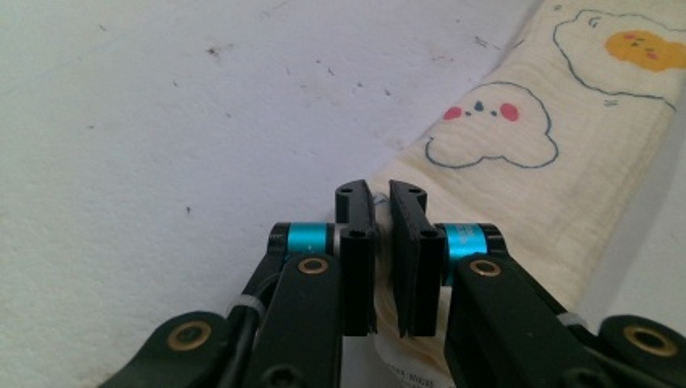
Q: What's the depth of the spot at [361, 122] in this frame? Answer in centimetres.
A: 15.9
Q: whether the spot at [52, 322] is farther from the viewer than the spot at [112, 141]
A: No
Q: How far away from the viewer does the spot at [178, 241] sit? Answer in centimetres.
A: 12.0
Q: Looking at this photo, what's the depth of the spot at [34, 94]? Answer in centimetres.
A: 14.8
Q: Find the distance between the spot at [633, 246] and the camera. Answer in centimetres.
A: 13.9
Q: distance camera the spot at [52, 274]
Answer in centimetres.
A: 11.0
Q: What's the straight distance from the spot at [52, 322] over to the spot at [34, 94]? Answer in centimetres.
A: 10.3
